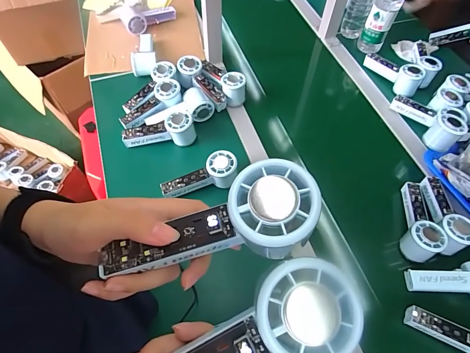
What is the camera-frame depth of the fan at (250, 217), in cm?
21.1
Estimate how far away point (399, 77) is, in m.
0.744
